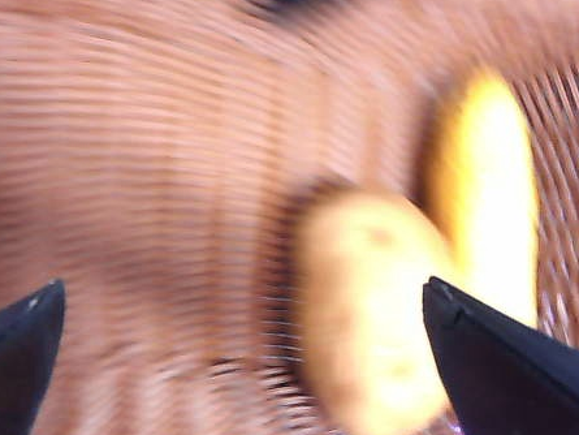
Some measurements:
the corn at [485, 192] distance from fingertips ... 0.136m.
